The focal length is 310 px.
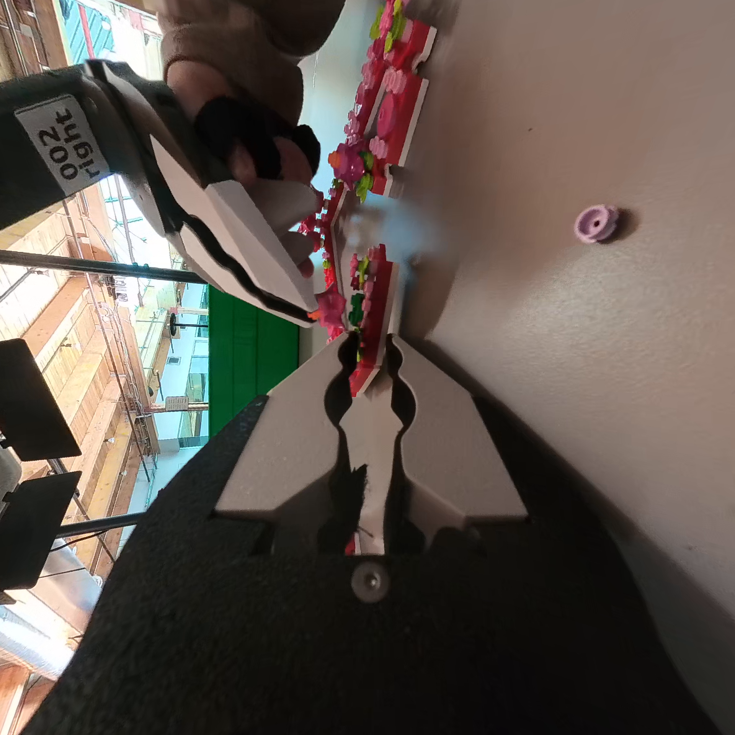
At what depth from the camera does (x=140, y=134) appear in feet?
0.47

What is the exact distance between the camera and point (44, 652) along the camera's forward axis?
3156 millimetres

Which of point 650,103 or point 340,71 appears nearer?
point 650,103

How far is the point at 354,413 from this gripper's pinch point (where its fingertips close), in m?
0.07

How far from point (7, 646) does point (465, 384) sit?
15.621 feet

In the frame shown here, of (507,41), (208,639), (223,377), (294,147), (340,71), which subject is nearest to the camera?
(208,639)

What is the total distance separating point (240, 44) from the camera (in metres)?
0.17

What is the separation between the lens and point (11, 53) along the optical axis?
3.73m

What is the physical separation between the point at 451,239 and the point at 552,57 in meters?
0.05

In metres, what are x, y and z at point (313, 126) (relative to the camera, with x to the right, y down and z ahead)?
(-0.056, -0.252, 0.324)

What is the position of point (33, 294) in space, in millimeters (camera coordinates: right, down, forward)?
(-4545, -988, 4201)

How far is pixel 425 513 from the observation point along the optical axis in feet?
0.23

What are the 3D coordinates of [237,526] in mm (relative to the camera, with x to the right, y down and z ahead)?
(-26, 32, 61)

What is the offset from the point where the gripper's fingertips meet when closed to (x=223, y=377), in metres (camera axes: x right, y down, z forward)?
(-0.166, 0.026, 0.204)

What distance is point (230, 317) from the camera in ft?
1.15

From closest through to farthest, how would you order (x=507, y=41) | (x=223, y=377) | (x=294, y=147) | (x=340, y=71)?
(x=507, y=41) < (x=294, y=147) < (x=340, y=71) < (x=223, y=377)

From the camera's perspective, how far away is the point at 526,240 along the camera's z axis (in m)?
0.09

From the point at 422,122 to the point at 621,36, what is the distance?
85mm

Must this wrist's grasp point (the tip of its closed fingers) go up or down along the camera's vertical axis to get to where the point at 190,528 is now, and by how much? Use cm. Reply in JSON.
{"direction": "down", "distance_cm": 4.7}

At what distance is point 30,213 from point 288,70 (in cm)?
17.0

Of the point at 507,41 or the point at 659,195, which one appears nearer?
the point at 659,195

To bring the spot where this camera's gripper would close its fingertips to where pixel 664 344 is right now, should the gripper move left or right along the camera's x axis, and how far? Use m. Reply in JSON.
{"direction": "right", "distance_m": 0.056}

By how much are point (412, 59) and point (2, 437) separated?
2.285ft

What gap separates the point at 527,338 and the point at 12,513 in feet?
2.33

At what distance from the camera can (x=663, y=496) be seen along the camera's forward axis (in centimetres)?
5.8

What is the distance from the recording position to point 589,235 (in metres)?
0.07
